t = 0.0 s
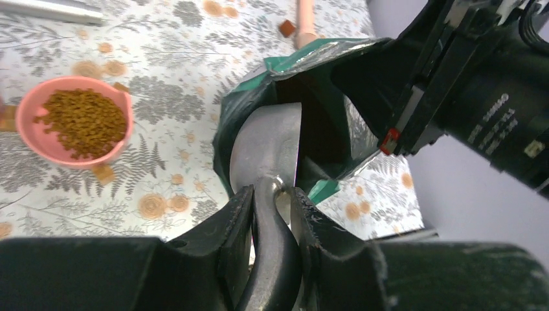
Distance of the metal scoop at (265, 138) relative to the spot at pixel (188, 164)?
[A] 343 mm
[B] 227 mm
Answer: A
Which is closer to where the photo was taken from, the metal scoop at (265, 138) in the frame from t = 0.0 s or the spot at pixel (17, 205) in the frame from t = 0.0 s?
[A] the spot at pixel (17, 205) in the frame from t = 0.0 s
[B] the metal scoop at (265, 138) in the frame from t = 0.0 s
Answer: B
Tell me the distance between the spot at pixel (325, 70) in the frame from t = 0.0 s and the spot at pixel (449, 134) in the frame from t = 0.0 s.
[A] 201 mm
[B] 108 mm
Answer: B
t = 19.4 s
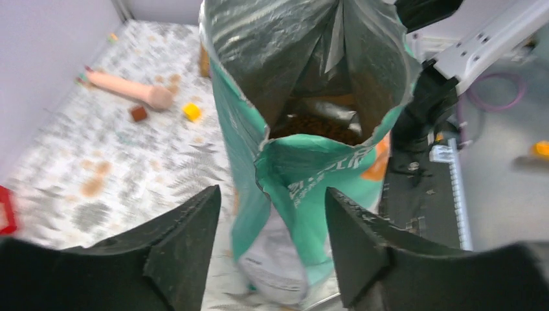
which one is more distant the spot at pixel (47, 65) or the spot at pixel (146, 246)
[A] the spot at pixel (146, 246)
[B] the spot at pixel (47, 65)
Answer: B
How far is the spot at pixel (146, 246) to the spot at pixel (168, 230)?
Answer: 16 mm
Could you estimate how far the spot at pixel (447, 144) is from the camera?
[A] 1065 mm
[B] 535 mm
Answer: B
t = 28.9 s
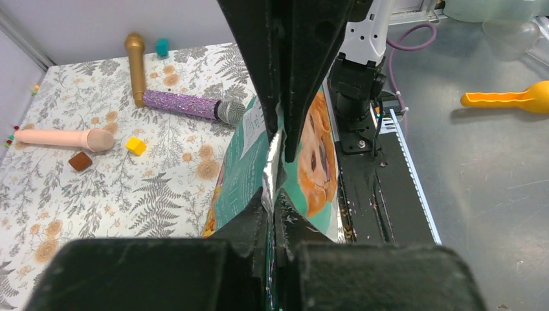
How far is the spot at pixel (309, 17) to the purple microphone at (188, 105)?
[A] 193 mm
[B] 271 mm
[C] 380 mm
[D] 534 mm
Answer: D
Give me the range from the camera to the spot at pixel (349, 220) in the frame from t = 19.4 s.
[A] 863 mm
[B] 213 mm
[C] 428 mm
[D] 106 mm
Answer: D
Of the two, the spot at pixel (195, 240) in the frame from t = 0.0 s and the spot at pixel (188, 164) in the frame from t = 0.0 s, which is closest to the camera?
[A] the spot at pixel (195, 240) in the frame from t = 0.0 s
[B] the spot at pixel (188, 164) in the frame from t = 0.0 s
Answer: A
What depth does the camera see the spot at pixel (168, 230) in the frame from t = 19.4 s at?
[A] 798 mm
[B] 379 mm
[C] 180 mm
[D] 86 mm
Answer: D
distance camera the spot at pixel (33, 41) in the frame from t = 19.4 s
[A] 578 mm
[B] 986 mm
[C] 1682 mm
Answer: A
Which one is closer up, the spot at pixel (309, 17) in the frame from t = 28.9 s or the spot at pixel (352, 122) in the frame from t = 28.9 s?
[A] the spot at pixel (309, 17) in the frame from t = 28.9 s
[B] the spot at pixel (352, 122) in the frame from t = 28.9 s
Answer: A
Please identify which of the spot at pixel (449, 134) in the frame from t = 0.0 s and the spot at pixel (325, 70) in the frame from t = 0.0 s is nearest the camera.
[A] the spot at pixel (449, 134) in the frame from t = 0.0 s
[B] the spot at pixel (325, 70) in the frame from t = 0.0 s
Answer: A
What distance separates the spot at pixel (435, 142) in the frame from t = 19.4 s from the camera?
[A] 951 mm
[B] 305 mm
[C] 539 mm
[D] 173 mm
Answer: C
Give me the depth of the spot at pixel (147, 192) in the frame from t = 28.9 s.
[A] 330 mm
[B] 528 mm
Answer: B
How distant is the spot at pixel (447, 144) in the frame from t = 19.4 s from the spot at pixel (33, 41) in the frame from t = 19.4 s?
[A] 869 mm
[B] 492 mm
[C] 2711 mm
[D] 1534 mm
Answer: A
